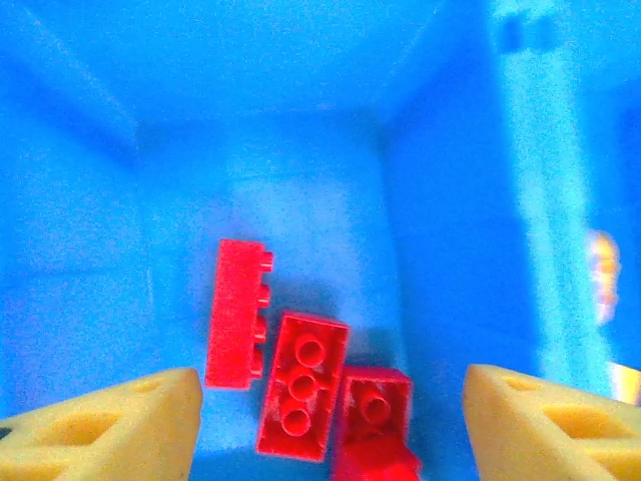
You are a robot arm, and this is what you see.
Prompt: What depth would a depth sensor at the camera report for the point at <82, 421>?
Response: 7.1 centimeters from the camera.

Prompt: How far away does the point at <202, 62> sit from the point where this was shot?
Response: Its depth is about 14.9 centimeters.

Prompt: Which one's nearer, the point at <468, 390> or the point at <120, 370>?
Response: That would be the point at <468, 390>.

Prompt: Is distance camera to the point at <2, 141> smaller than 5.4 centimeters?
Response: No

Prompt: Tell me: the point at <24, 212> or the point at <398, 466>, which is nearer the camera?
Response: the point at <24, 212>

